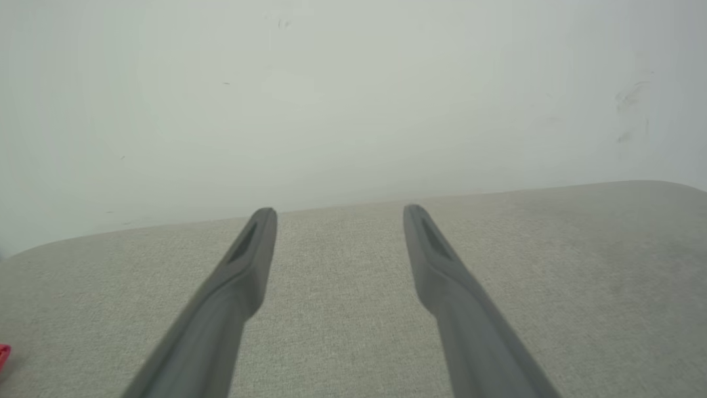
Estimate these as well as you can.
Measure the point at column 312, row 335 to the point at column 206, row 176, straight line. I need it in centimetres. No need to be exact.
46 centimetres
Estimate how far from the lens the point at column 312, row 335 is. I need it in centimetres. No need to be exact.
26 centimetres
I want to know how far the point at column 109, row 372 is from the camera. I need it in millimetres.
237 millimetres
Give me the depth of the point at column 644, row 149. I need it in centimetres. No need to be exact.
75 centimetres
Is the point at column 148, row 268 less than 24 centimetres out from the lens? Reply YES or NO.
NO
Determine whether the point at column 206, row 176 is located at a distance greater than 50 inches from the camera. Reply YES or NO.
NO
